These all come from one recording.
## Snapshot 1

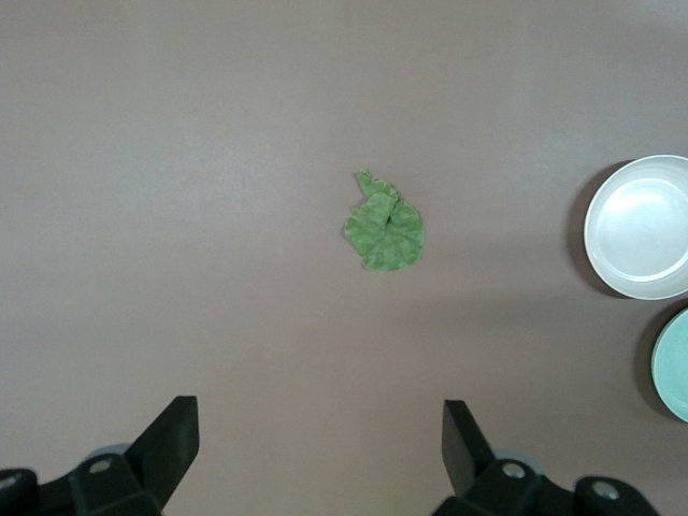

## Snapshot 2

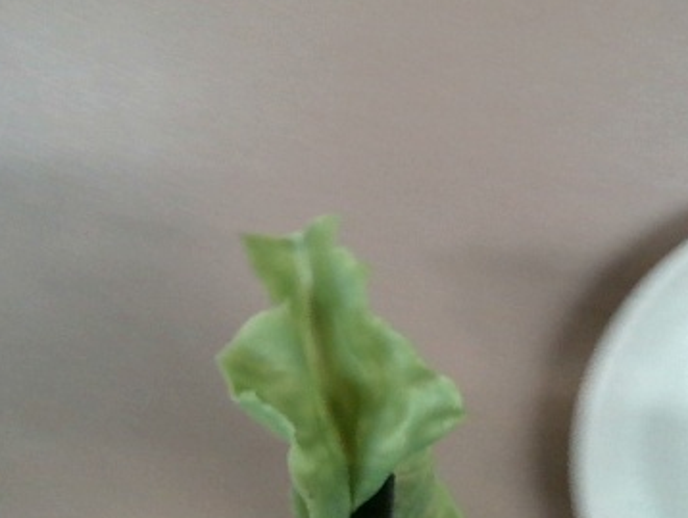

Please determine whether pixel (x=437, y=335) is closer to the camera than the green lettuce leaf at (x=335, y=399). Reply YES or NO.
NO
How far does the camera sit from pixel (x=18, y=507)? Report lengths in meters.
0.312
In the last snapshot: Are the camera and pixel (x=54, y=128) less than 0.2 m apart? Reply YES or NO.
NO
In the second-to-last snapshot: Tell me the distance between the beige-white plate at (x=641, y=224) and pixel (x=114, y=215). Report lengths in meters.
0.751
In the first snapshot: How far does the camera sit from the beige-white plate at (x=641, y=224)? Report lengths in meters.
0.579
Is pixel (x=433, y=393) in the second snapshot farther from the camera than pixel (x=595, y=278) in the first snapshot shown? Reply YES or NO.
NO
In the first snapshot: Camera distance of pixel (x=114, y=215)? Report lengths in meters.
0.598
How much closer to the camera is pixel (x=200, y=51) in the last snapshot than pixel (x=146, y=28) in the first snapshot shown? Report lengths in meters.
0.282
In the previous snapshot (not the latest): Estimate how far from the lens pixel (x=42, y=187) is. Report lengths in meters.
0.595
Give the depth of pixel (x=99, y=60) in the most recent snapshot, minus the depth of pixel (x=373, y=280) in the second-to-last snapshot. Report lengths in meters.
-0.314
